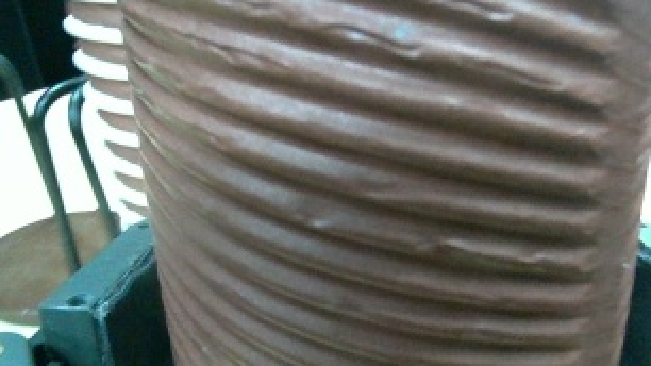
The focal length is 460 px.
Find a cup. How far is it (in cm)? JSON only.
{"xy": [398, 209], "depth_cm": 4.5}
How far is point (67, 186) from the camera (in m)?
0.38
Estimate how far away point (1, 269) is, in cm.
27.3
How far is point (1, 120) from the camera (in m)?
0.49
